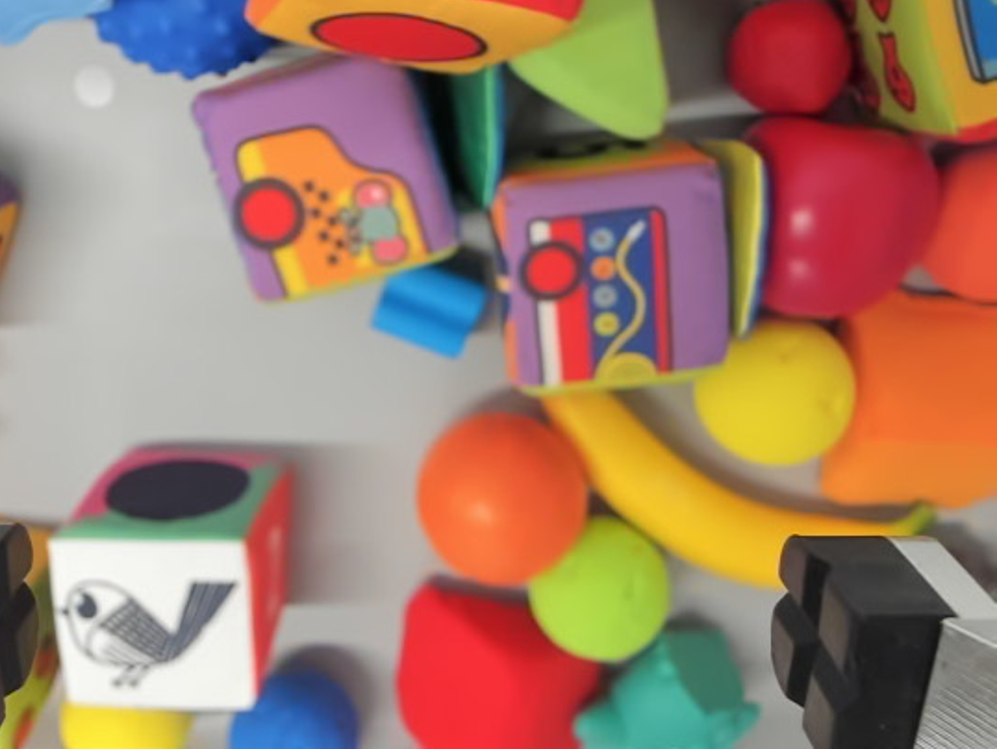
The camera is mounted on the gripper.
After img = np.flipud(img), which side of the green ball at x=601, y=588 is the red apple-like toy at x=845, y=215 on, right or left? right
After trading the spots of the red apple-like toy at x=845, y=215 and the yellow banana, which way would the yellow banana have moved in the picture, right or left? right
